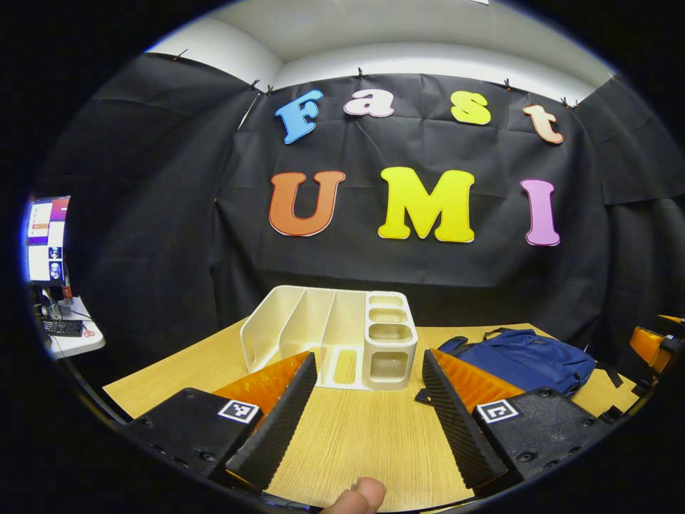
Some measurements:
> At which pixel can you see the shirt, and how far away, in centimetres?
I'd need a view that shows the shirt, and this one doesn't.
> please estimate depth for the spot at column 489, row 264
Tell me briefly.
I'd estimate 66.7 cm.
> Judging from the image, how far is the spot at column 467, row 234 from the spot at column 193, row 279? Tell me briefly.
About 107.4 cm.
